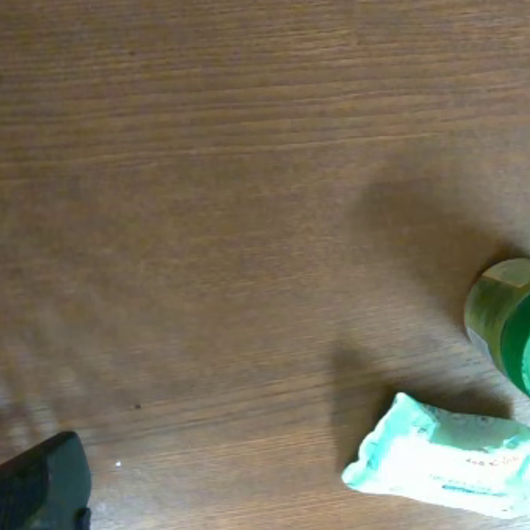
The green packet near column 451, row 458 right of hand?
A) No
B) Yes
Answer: B) Yes
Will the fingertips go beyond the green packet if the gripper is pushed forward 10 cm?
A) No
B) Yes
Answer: A) No
